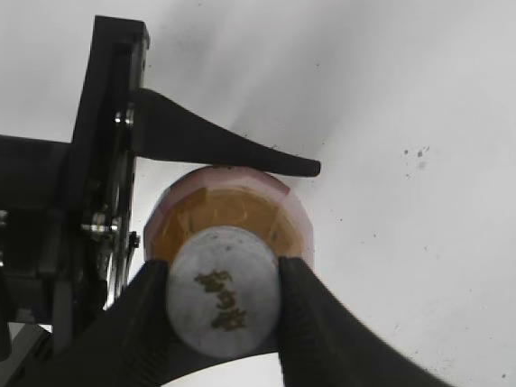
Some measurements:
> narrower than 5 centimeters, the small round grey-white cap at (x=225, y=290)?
Yes
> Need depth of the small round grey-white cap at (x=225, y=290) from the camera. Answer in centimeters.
10.5 centimeters
